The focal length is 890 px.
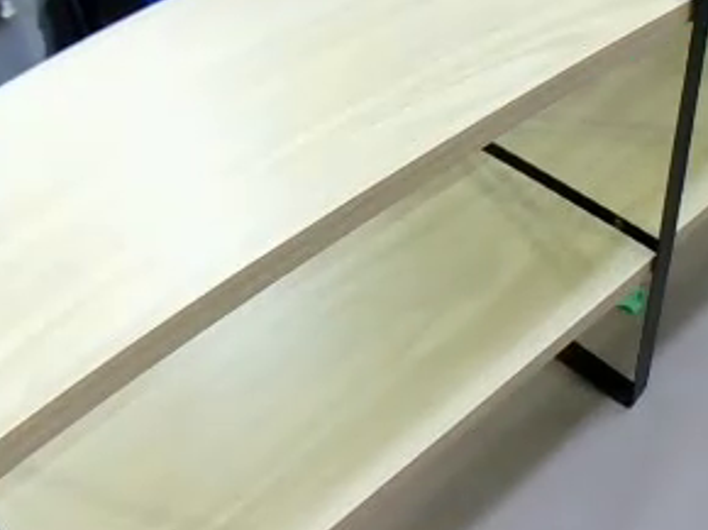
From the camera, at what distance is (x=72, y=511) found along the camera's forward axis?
448mm

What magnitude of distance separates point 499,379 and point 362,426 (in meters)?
0.079

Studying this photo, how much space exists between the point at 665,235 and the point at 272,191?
29.2 centimetres

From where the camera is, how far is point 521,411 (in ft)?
2.117

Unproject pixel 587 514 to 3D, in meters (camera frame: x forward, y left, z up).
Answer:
(0.578, -0.159, -0.171)

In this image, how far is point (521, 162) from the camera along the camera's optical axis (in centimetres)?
60.3

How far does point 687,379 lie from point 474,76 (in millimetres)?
389

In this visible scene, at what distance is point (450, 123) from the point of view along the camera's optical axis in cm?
34.0

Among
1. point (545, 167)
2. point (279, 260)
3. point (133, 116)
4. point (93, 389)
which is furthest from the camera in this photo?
point (545, 167)

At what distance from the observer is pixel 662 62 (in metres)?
0.675

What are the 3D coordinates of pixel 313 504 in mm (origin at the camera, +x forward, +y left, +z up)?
(436, 22, -120)

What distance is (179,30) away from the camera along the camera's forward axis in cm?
42.1

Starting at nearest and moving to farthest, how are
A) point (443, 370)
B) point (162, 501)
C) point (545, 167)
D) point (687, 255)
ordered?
point (162, 501), point (443, 370), point (545, 167), point (687, 255)

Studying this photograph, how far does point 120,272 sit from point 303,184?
0.073 meters

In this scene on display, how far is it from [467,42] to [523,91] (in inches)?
1.78

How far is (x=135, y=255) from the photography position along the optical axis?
0.307 m

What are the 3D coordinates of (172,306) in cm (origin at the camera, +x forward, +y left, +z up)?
(28.8, 6.0, -1.3)

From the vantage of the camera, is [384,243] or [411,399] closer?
[411,399]

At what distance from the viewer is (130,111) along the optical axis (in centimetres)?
37.4

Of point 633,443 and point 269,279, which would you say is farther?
point 633,443

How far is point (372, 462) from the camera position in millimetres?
450

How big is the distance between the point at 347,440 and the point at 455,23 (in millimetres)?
219
